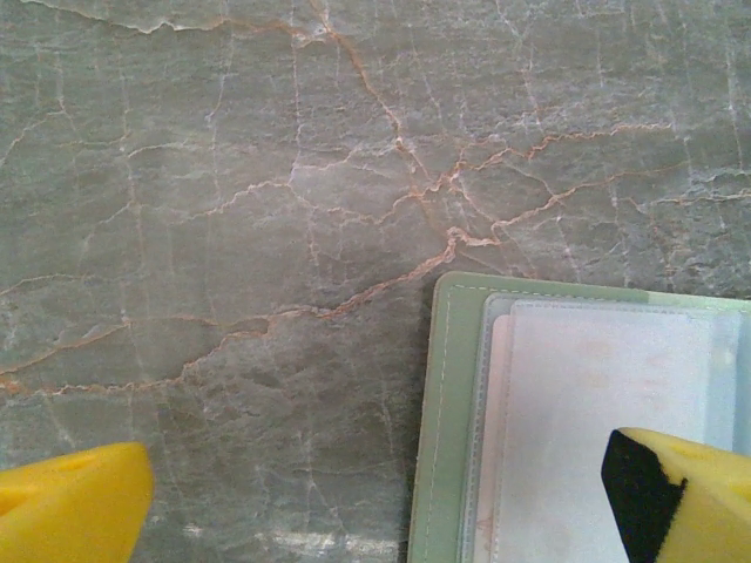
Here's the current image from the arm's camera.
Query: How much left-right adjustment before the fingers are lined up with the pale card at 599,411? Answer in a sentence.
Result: The left-right offset of the pale card at 599,411 with respect to the end effector is 5.7cm to the right.
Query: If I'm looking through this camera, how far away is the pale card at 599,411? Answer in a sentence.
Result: The distance from the camera to the pale card at 599,411 is 11.6cm.
